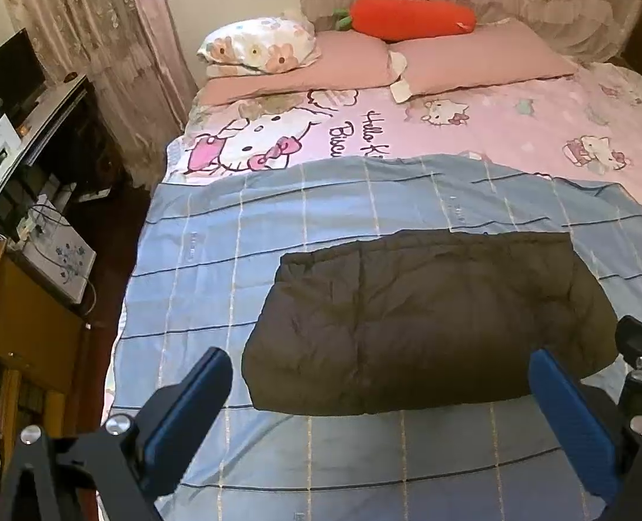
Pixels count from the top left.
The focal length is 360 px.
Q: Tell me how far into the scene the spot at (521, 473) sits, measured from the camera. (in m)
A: 0.451
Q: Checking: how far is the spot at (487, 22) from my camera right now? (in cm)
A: 113.3
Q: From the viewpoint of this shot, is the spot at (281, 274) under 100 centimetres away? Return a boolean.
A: true
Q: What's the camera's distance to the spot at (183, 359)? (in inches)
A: 26.3
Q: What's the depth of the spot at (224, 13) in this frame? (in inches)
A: 47.2
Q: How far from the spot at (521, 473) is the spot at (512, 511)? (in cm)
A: 6.9
